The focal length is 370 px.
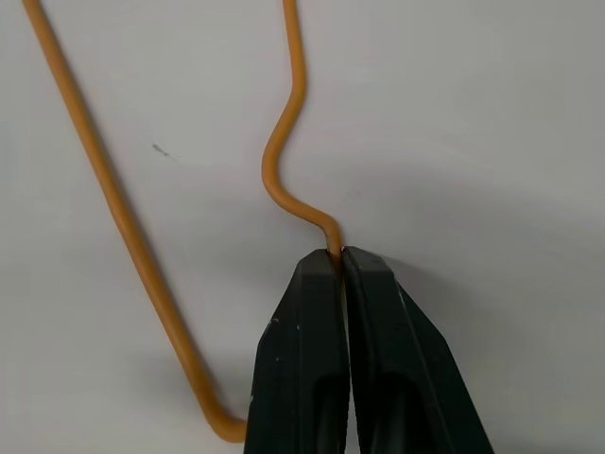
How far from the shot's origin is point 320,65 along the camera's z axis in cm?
10.7

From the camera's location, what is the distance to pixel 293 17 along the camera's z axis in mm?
108

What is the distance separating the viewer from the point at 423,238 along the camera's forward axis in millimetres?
100

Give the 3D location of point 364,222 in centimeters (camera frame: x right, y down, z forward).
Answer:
(1.8, -0.1, 10.0)

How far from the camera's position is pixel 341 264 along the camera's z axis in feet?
0.30

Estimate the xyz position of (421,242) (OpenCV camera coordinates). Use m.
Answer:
(0.033, 0.004, 0.100)

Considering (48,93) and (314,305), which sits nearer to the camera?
(314,305)

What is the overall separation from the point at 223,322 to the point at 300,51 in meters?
0.08

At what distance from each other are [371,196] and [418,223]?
15mm

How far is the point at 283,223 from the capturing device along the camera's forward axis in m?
0.10

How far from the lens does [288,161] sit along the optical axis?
0.10m

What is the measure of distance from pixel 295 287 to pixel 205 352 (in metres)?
0.04

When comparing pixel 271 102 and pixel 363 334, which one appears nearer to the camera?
pixel 363 334

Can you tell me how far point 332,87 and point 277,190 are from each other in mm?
34

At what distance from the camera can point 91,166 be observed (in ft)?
0.36

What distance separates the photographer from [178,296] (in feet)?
0.33

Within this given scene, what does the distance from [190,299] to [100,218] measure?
0.121 ft

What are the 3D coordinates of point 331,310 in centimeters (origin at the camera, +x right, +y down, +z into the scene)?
(0.6, 1.5, 6.9)

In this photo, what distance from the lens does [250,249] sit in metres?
0.10

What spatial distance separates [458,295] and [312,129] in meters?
0.06

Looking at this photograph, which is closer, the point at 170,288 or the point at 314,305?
the point at 314,305
